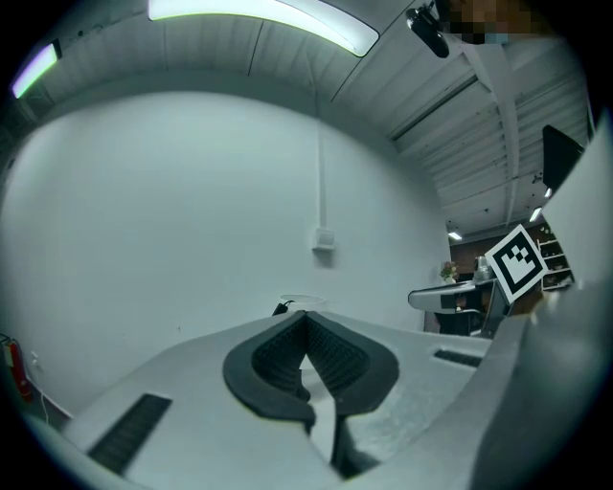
**Question:** Camera distance of the spot at (205,307)?
**Answer:** roughly 40.0 cm

**Question:** How far off is the spot at (365,168) from the spot at (269,203)?
**Answer:** roughly 73.2 cm

**Question:** Find the difference in distance from the camera, the spot at (365,168) versus the spot at (239,243).
**Answer:** roughly 40.1 cm

**Question:** what is distance between the spot at (205,307) and the spot at (276,196)
**Answer:** roughly 49.4 cm

